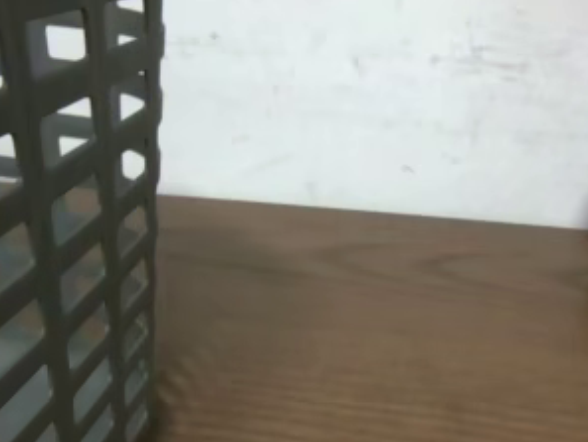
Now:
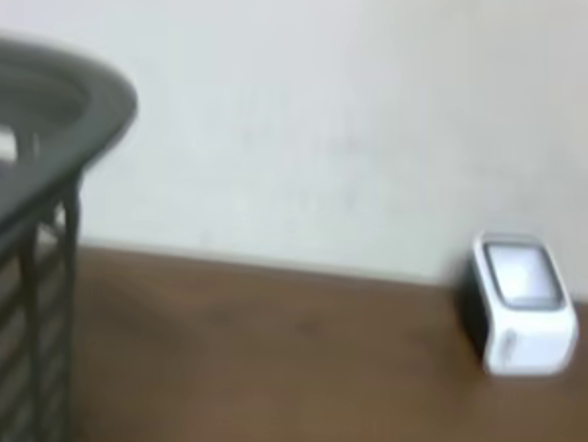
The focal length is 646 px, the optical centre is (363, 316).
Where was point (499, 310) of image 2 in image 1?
out of view
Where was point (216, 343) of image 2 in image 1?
[328, 281]
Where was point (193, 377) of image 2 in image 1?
[302, 312]
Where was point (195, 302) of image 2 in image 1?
[302, 245]
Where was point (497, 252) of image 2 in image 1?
out of view
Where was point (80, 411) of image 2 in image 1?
[175, 342]
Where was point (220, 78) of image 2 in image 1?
out of view
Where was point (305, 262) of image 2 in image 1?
[424, 209]
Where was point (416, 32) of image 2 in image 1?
out of view
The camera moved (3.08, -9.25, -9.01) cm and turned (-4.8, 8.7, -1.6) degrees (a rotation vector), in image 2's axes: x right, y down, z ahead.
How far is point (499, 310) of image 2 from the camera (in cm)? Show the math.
Match in image 1: out of view, so can't triangulate
Estimated depth ≈ 57.7 cm
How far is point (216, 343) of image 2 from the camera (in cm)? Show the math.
Match in image 1: (328, 281)
Lens distortion: small
Corrected for the turn = (328, 281) rotated by (4.8, -8.7, 1.6) degrees = (229, 223)
Shift in y = 223 - 343 = -120 px
Pixels from centre = 223 - 316 = -93 px
Depth = (focal length · move down - pixels from centre · move ahead) / shift = (646 · (-9.25) - (-93) · (-9.01)) / (-120) = (-5975.5 - 837.93) / (-120) = -6813.43 / (-120) = 56.8 cm
